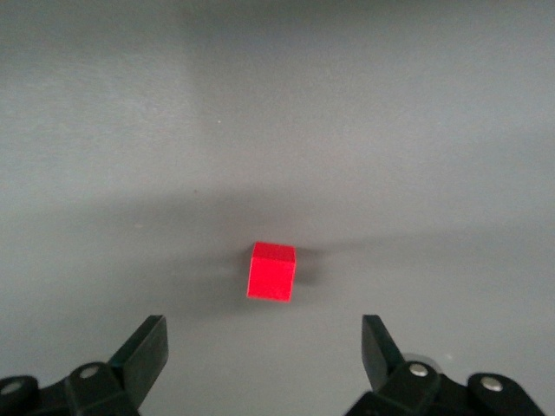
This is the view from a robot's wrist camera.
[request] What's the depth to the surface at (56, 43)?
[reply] About 9.8 inches
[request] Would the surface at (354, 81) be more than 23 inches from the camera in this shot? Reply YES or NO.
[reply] NO
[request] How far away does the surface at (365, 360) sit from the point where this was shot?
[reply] About 5.6 inches
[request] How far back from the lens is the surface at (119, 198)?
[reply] About 11.0 inches
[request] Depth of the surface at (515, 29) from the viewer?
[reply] About 9.7 inches
